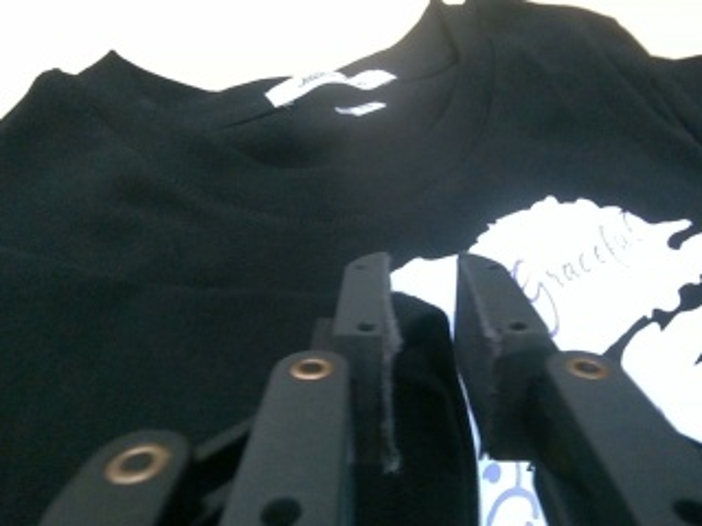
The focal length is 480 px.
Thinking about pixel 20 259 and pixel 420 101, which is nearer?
pixel 20 259

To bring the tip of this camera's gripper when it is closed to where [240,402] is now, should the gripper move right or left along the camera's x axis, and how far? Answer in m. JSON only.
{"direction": "left", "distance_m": 0.047}

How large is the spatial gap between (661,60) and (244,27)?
21.9cm

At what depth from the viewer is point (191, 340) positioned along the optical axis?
0.460 ft

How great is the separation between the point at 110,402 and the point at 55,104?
0.101 meters

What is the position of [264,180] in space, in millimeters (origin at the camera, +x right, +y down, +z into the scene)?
(-30, -29, 170)

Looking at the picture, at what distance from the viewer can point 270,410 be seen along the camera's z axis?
0.204 feet

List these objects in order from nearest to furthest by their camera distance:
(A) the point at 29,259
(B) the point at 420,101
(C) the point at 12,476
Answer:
(C) the point at 12,476 → (A) the point at 29,259 → (B) the point at 420,101

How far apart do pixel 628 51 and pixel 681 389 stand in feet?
0.561

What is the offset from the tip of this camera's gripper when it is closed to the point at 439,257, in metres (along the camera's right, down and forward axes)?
(0.016, -0.010, 0.057)

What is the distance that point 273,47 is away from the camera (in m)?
0.218

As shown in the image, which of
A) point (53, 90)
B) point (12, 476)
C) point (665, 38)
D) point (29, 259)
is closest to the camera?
point (12, 476)

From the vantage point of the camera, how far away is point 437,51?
22.1cm

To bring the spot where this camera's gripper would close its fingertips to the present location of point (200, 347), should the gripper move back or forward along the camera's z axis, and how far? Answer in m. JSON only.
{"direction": "forward", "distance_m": 0.027}

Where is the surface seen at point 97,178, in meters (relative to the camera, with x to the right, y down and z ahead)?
(-0.081, -0.027, 0.157)

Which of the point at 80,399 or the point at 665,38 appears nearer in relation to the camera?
the point at 80,399

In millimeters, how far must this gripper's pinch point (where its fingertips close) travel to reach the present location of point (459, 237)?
68

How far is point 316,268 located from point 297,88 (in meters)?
0.074

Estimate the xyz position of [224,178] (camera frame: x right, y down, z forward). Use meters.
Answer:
(-0.043, -0.029, 0.167)

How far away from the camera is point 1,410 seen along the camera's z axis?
122 millimetres

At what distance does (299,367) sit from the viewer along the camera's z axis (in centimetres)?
7.2

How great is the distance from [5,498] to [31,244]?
0.067 metres

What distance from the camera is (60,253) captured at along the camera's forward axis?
143 millimetres

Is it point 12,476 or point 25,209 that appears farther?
point 25,209

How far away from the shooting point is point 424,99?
0.659ft

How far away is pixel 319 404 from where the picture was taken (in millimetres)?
63

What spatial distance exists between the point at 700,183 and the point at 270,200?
0.196 meters
